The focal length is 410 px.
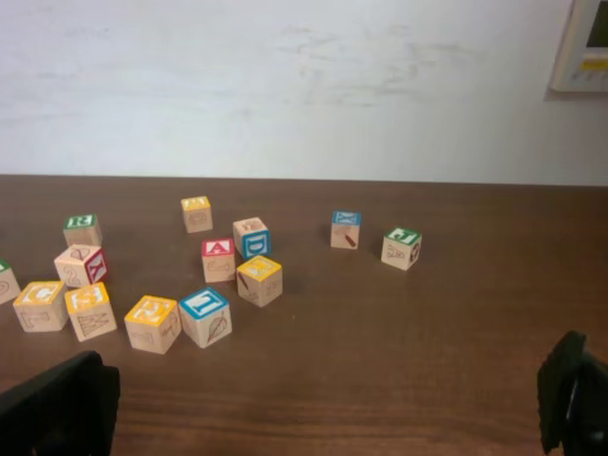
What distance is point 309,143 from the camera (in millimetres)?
614

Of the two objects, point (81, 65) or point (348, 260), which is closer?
point (348, 260)

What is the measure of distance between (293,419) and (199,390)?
0.071 metres

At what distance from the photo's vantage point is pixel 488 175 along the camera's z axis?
0.638m

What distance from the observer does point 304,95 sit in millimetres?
578

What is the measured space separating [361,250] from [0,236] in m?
0.420

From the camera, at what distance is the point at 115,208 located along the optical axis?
1.788 feet

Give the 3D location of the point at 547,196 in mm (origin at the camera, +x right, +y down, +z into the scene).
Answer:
(360, -46, 599)

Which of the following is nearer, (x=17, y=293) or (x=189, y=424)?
(x=189, y=424)

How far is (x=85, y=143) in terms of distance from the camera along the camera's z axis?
61.5 cm

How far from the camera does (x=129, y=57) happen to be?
0.554m

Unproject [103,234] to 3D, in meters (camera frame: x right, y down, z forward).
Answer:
(-0.236, 0.008, 0.485)

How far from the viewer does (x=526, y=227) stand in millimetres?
516

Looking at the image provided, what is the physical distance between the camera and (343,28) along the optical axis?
534 mm

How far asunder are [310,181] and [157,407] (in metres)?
0.416

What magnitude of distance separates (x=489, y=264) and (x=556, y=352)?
0.383 m

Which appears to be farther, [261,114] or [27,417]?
[261,114]
